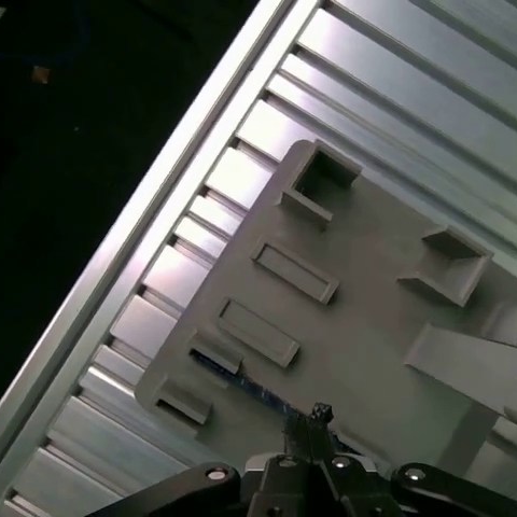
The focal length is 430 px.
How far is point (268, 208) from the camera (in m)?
0.285
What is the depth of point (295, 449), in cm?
13.5
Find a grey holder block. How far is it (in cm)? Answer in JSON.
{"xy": [453, 263], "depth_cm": 28.1}
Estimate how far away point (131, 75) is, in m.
1.080
